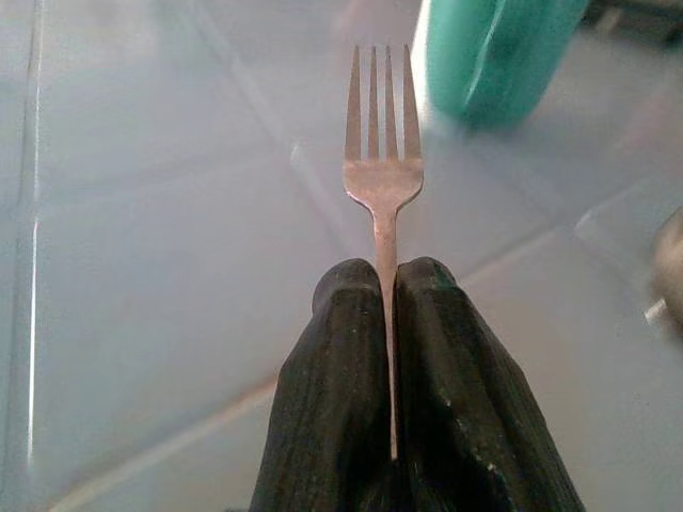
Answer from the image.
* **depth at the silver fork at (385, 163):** 0.128 m
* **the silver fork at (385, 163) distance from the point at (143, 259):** 0.085 m
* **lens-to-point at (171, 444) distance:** 0.105 m
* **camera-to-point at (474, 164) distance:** 0.209 m
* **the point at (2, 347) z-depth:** 0.116 m
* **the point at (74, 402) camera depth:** 0.109 m
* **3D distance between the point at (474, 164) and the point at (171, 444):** 0.174 m
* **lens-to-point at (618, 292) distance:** 0.162 m
